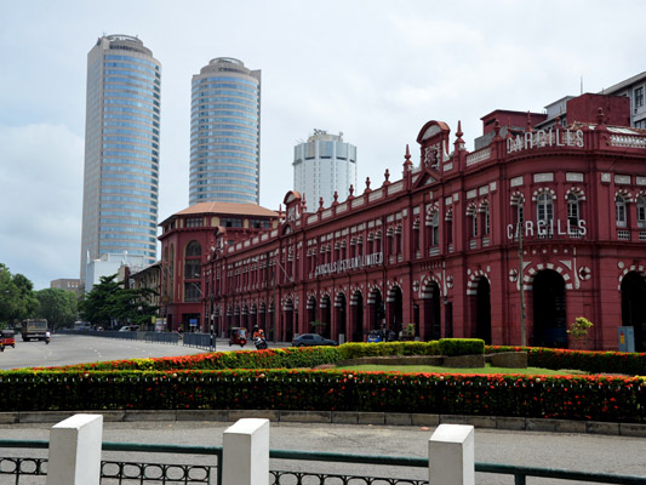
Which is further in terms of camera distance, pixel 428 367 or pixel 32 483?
pixel 428 367

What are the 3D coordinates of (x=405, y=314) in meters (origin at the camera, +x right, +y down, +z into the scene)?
(5.84, 5.11, 49.61)

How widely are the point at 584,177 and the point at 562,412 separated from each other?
88.7 feet

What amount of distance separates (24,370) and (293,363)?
1030 centimetres

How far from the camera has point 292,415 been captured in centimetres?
1548

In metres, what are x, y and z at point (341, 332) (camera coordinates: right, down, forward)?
(1.58, 7.87, 61.03)

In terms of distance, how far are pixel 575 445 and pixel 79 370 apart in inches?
426

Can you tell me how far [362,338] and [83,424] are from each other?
174 feet

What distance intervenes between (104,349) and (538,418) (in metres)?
41.7

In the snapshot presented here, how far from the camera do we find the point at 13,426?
572 inches

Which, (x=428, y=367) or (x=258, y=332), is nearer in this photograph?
(x=428, y=367)

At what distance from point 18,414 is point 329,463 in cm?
788

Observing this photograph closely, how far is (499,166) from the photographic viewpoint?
40755 millimetres

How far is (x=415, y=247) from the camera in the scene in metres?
49.5

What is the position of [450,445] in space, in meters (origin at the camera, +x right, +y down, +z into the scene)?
(0.85, 1.35, 4.65)

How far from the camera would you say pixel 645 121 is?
221 feet

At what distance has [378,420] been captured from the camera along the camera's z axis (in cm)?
1522

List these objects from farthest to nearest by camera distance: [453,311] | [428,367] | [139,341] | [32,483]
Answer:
[139,341], [453,311], [428,367], [32,483]

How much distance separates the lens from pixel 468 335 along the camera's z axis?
4304 centimetres

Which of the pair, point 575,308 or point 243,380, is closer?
point 243,380

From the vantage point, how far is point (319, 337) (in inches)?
2120

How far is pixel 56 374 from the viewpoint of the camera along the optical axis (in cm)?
1538

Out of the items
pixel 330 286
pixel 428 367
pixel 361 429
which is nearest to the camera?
pixel 361 429
